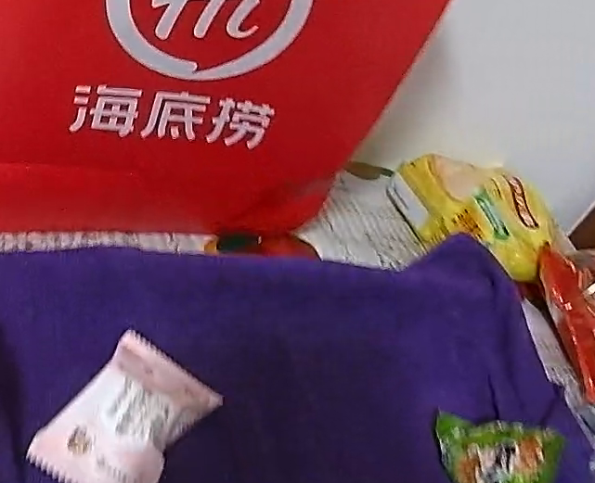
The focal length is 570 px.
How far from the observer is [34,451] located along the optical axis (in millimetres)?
198

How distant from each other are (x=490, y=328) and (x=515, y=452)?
0.390 feet

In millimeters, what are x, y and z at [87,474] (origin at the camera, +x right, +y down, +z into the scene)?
(-81, 90, 199)

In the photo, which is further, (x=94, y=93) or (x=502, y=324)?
(x=502, y=324)

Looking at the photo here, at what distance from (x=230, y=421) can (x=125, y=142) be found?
0.143 meters

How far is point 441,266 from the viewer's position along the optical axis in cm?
37.9

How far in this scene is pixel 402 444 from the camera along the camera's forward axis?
0.290 meters

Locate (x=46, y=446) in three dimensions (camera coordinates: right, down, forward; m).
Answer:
(-0.098, 0.080, 0.200)

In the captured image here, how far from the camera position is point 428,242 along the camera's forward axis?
0.439 meters

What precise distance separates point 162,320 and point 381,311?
0.134 metres

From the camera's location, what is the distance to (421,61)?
1.442ft

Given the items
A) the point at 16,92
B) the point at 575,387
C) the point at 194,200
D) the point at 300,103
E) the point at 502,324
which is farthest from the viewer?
the point at 575,387

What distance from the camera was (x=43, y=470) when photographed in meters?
0.198

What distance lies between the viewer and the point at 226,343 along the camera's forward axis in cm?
28.3

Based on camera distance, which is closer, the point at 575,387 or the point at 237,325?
the point at 237,325

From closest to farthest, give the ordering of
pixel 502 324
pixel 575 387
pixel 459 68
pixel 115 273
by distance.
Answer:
pixel 115 273, pixel 502 324, pixel 575 387, pixel 459 68

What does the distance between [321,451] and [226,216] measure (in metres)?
0.145

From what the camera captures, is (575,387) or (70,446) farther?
(575,387)

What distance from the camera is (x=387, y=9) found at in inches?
9.93

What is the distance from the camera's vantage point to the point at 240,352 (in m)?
0.283

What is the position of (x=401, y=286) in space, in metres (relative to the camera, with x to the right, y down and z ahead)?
(0.063, 0.025, 0.340)

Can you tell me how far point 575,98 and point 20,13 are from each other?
0.505 metres

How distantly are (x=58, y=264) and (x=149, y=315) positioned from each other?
5.0 cm
